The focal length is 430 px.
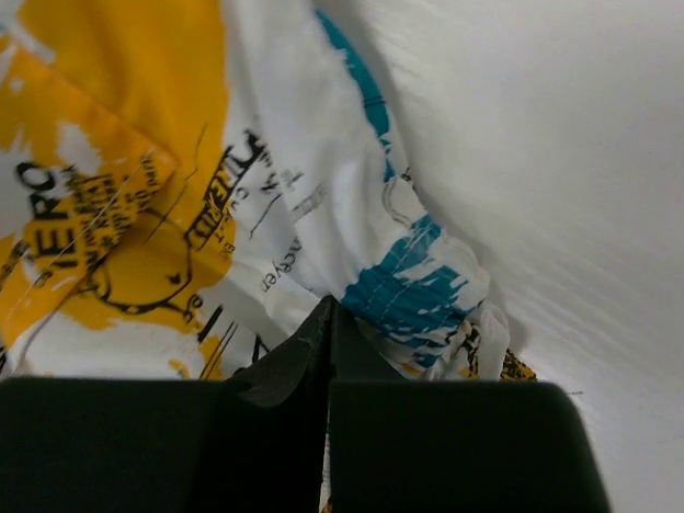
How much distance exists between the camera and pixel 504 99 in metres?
0.123

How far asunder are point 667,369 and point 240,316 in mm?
143

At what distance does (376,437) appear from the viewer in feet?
0.103

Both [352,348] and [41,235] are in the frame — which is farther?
[41,235]

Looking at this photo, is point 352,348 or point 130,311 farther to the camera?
point 130,311

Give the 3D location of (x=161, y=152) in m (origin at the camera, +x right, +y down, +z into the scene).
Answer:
(-0.057, -0.033, 0.137)

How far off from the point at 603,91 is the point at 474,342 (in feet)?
0.268

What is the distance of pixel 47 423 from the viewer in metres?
0.033

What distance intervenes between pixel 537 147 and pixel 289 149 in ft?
0.240

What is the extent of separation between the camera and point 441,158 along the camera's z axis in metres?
0.133

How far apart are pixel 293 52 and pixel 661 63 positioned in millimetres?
99

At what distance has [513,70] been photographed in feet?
0.395

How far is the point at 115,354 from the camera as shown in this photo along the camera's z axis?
143 mm

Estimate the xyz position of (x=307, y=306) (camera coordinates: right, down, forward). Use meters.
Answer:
(-0.011, 0.016, 0.143)

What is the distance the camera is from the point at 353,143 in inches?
4.82

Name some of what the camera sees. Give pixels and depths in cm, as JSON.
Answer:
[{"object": "shorts", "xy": [122, 157], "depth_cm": 13.6}]

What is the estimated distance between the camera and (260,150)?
0.424 ft
